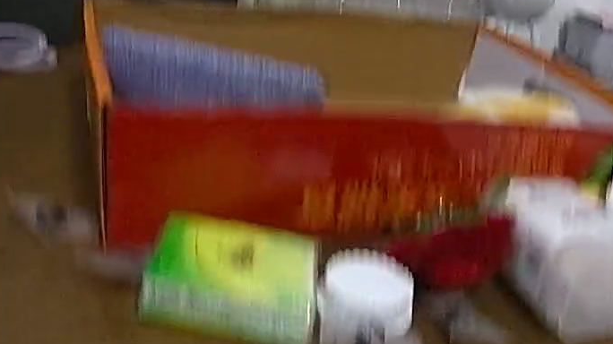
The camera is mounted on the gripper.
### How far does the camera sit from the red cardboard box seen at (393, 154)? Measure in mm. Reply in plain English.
The depth of the red cardboard box seen at (393, 154) is 293 millimeters.

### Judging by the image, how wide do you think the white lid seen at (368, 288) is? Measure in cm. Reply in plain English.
The white lid seen at (368, 288) has a width of 4 centimeters.

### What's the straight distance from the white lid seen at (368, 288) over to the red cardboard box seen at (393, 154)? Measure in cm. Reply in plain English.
The segment joining the white lid seen at (368, 288) and the red cardboard box seen at (393, 154) has a length of 7 centimeters.

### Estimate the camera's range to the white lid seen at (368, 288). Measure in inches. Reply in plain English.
Seen from the camera, the white lid seen at (368, 288) lies at a depth of 10 inches.

